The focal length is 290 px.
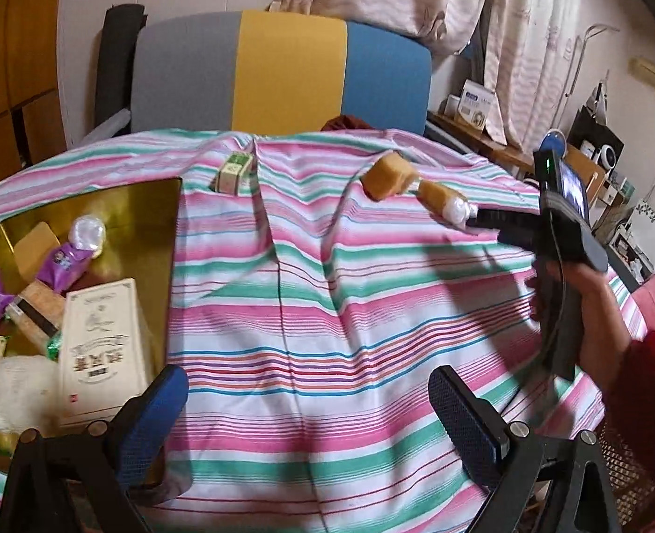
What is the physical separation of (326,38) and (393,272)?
3.098ft

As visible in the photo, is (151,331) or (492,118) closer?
(151,331)

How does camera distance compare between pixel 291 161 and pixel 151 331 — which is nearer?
pixel 151 331

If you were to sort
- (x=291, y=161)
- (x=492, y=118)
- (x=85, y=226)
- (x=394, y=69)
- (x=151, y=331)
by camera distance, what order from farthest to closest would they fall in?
(x=492, y=118) → (x=394, y=69) → (x=291, y=161) → (x=85, y=226) → (x=151, y=331)

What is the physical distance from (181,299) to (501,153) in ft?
3.96

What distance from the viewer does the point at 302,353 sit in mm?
190

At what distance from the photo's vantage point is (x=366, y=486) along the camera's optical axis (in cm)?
13.1

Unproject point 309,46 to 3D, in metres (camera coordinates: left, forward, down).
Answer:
(0.045, 0.768, -0.754)

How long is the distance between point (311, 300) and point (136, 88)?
1006 mm

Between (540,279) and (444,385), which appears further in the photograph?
(540,279)

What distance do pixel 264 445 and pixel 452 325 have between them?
7.25 inches

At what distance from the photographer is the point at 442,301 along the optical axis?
0.846 feet

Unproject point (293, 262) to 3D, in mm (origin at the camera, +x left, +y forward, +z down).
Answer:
(29, 239, -3)

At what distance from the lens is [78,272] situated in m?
0.19

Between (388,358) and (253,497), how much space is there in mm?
133

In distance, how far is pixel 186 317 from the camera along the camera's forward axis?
194 millimetres

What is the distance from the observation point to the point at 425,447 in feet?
0.50

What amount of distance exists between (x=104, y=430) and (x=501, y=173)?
38.18 inches

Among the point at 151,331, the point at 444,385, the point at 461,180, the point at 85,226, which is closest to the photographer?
the point at 444,385

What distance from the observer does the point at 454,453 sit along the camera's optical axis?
5.88 inches

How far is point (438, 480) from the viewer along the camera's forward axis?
13.6cm

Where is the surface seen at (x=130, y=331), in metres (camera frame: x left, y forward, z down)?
(0.104, 0.123, 0.034)

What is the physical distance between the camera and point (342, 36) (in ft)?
2.56
